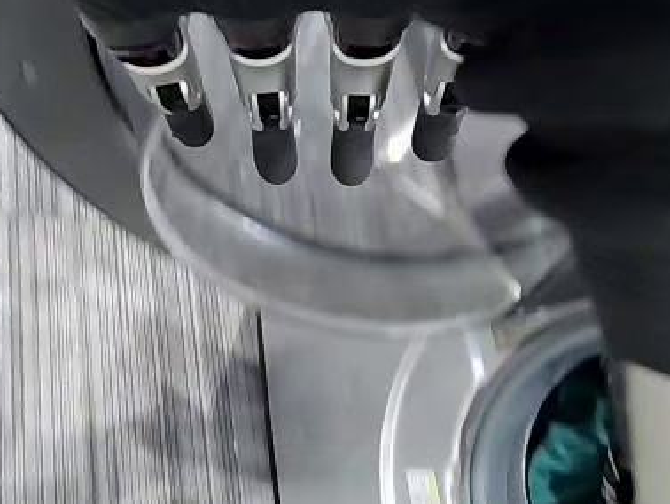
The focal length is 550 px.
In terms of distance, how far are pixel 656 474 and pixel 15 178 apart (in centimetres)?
68.7

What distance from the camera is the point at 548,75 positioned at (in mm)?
67

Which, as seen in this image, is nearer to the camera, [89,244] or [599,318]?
[599,318]

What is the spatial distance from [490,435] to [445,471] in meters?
0.050

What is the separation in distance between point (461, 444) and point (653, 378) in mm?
430

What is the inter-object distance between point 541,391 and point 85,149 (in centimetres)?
40.4

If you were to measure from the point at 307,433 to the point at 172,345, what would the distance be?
0.641 ft

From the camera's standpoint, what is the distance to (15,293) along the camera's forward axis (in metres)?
0.588

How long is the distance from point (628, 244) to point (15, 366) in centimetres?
62.9

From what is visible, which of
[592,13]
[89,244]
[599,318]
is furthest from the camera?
[89,244]

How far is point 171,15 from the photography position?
93 mm

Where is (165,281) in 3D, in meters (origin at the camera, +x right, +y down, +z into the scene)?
(-0.216, 0.038, 0.703)

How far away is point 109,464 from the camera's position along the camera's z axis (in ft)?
1.943

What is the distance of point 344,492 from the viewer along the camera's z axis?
0.576 m

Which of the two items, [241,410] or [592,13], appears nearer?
[592,13]

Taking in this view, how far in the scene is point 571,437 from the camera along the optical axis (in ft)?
1.659

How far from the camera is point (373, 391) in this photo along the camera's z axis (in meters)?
0.549

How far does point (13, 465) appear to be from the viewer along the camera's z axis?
0.544 m

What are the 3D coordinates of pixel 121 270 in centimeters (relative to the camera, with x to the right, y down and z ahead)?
(-25.9, 2.3, 67.1)

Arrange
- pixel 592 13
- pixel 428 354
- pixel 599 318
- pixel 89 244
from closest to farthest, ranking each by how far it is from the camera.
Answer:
1. pixel 592 13
2. pixel 599 318
3. pixel 428 354
4. pixel 89 244

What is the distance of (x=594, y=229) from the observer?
7.6 cm

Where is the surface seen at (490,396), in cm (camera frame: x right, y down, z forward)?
(13.2, 12.4, 48.0)
